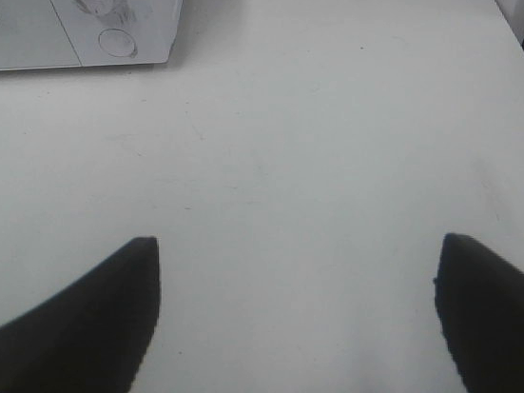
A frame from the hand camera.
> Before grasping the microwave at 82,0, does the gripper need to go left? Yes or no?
Yes
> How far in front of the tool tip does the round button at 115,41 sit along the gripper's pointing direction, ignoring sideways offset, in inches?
Along the gripper's pointing direction, the round button at 115,41 lies ahead of the fingertips by 15.7in.
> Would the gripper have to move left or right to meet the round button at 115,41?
The side of the gripper that the round button at 115,41 is on is the left.
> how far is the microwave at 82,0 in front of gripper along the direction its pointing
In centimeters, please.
Counting only the direction the gripper points, the microwave at 82,0 is ahead of the jaw tips by 35.5cm.
